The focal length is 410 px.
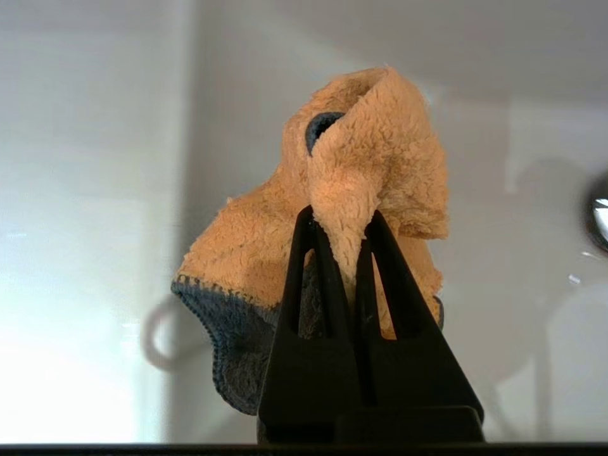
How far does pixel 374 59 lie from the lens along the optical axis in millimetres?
314

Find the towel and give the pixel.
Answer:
(365, 164)

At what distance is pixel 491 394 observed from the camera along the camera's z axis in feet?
0.96

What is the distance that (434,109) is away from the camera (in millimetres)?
313

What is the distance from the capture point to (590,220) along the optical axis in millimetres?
295

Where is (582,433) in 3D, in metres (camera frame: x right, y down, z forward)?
(0.195, 0.144, 0.284)

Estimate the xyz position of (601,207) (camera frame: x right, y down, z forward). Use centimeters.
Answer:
(21.4, -1.5, 29.5)

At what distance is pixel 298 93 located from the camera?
12.37 inches

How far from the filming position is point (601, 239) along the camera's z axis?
295 millimetres

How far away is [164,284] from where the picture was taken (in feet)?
0.94

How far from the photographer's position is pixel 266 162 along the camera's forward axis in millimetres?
307
